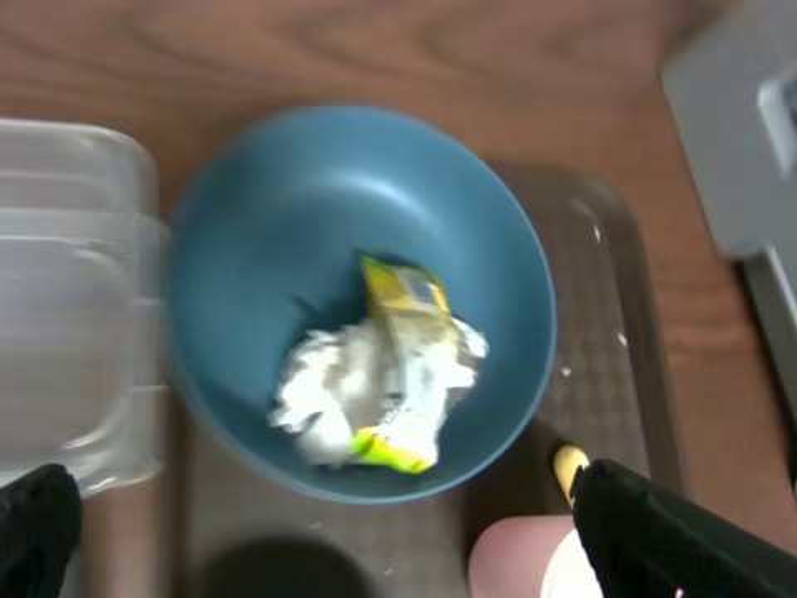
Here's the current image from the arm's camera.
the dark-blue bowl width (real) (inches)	7.8
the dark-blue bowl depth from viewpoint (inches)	12.6
